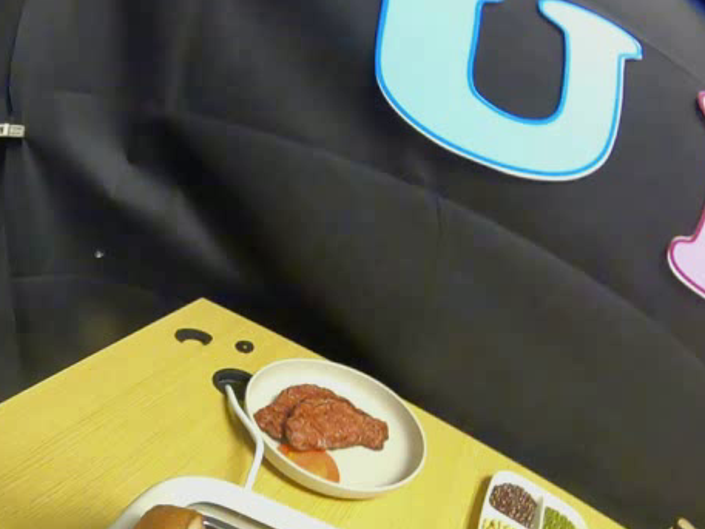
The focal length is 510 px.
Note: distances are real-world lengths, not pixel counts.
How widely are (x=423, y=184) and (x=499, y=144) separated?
117mm

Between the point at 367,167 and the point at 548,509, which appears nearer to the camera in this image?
the point at 548,509

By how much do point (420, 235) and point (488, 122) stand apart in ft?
0.619

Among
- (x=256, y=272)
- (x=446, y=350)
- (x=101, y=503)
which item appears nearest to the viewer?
(x=101, y=503)

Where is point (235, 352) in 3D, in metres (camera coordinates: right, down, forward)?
(-0.146, 0.126, 0.611)

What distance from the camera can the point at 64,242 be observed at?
2.392ft

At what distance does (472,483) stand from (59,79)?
33.33 inches

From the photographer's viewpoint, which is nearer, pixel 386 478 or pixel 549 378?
pixel 386 478

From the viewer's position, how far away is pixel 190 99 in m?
0.676

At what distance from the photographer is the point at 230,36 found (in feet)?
2.083

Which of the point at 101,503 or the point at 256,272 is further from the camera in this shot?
the point at 256,272

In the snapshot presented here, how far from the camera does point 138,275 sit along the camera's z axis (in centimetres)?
76.7

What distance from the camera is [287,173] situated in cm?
66.7

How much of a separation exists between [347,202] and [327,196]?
1.10 inches

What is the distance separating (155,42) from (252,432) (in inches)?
25.22

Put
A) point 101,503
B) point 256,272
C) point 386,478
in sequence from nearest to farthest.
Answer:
point 101,503 < point 386,478 < point 256,272

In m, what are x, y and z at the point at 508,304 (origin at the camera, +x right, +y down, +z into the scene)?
(0.199, 0.044, 0.620)

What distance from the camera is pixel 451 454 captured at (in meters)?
0.561

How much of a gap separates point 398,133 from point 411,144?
0.021 m

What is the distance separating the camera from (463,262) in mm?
626

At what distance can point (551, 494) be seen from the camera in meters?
0.563

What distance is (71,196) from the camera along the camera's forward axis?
2.333ft

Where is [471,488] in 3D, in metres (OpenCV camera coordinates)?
(0.153, 0.264, 0.511)
